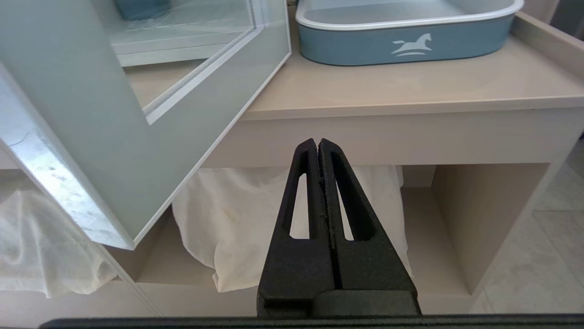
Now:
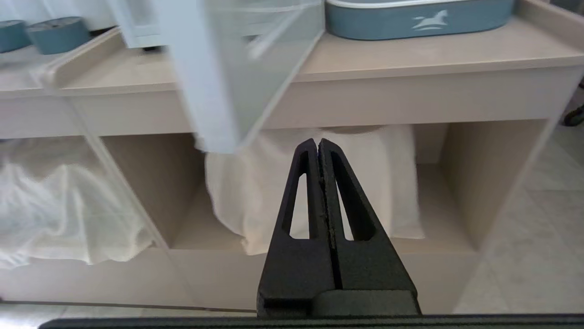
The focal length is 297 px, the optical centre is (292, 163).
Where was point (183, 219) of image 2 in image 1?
[153, 247]
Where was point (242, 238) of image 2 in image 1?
[212, 272]
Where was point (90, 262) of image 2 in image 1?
[49, 295]
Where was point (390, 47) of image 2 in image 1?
[365, 76]
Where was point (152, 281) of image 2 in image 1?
[121, 312]
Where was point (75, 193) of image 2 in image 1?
[32, 221]
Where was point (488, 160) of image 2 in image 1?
[483, 194]
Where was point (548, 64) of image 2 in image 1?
[551, 104]
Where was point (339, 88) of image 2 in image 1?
[301, 127]
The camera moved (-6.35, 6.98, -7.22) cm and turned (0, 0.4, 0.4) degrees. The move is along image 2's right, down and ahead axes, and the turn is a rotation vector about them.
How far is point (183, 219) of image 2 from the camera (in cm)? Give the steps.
In image 1: (153, 247)
Lens distortion: small
With the camera's turn undone = (153, 247) rotated by (0, -0.4, -0.4) degrees = (151, 248)
Parallax in x = 151 - 183 = -32 px
Pixels from centre = 151 - 292 = -141 px
Depth = (focal length * move right - pixels from centre * move ahead) / parallax = (297 * (-6.35) - (-141) * (-7.22)) / (-32) = (-1885.95 - 1018.02) / (-32) = -2903.97 / (-32) = 90.7 cm
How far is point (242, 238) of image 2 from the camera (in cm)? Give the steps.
In image 1: (212, 272)
Lens distortion: small
With the camera's turn undone = (212, 272) rotated by (0, -0.4, -0.4) degrees = (211, 273)
Parallax in y = 273 - 238 = 35 px
Pixels from centre = 273 - 163 = 110 px
Depth = (focal length * move down - pixels from centre * move ahead) / parallax = (297 * 6.98 - 110 * (-7.22)) / 35 = (2073.06 - (-794.2)) / 35 = 2867.26 / 35 = 81.9 cm
